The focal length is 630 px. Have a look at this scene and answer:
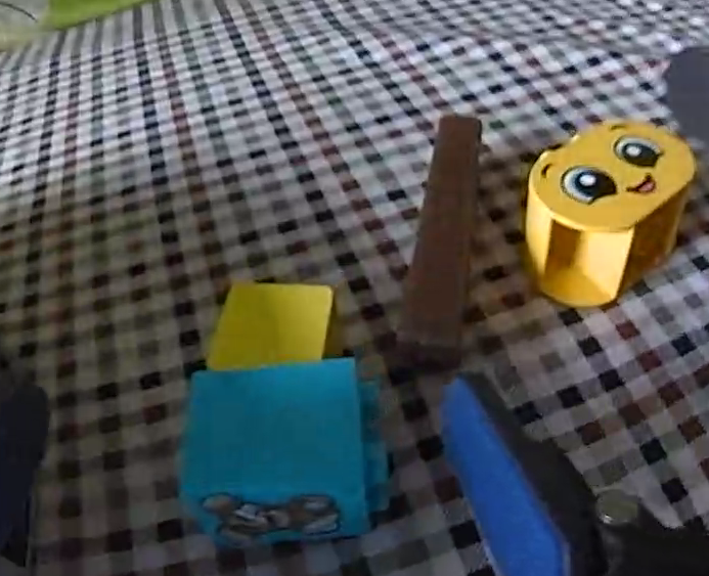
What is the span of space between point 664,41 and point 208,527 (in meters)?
0.310

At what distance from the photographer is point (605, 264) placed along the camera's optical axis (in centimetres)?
17.3

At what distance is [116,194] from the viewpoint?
240mm

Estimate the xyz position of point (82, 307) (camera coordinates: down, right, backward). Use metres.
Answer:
(0.008, -0.092, -0.199)

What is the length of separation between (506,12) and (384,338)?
23.2cm

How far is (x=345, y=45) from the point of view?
306 millimetres

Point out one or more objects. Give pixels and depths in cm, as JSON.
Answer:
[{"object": "flat-topped yellow block", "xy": [272, 323], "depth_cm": 15.7}, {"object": "teal block", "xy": [277, 451], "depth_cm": 12.6}, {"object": "thin brown ridged bar", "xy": [446, 225], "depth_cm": 17.7}]

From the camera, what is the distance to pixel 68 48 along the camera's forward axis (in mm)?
356

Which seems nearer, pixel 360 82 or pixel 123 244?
pixel 123 244

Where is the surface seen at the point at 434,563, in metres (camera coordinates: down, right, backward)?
(0.063, 0.020, -0.135)

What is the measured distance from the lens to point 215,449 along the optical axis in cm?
12.7

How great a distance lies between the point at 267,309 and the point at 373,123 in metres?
0.125

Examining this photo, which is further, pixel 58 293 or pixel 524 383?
pixel 58 293

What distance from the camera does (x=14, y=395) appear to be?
3.60 inches

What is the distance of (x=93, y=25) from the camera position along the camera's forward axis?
376 millimetres

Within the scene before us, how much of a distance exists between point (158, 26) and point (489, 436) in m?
0.352

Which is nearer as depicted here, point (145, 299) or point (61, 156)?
point (145, 299)

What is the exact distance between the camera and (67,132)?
28.0 centimetres
